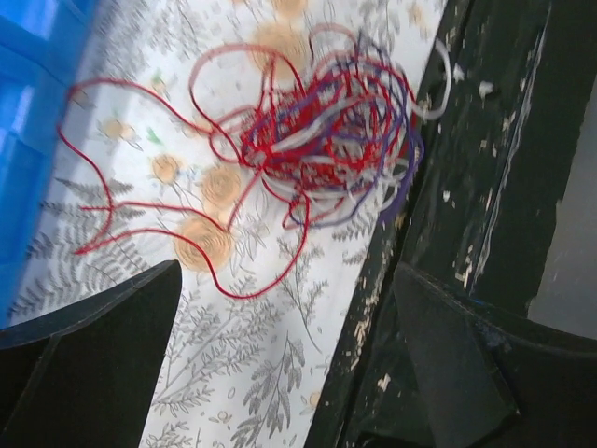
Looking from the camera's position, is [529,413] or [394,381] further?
[394,381]

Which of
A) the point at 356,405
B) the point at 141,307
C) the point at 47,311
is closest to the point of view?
the point at 141,307

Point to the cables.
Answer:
(326, 140)

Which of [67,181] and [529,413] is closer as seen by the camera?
[529,413]

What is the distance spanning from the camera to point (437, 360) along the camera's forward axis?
108 millimetres

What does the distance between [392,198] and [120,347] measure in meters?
0.224

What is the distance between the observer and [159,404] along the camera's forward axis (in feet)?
0.813

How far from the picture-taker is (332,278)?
0.266m

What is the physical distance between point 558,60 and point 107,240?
1.224ft

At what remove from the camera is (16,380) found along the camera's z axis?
0.200 feet

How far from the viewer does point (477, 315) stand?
0.090 meters

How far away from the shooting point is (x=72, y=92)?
24.3 centimetres

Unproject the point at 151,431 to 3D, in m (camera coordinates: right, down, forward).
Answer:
(-0.095, 0.139, 0.247)

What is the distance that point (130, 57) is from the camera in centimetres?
24.9

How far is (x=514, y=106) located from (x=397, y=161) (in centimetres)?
11.0

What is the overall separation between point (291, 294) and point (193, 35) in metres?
0.195

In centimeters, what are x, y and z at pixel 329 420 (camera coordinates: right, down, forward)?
(2.8, 14.2, 26.8)

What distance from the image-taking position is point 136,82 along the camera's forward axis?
249 millimetres
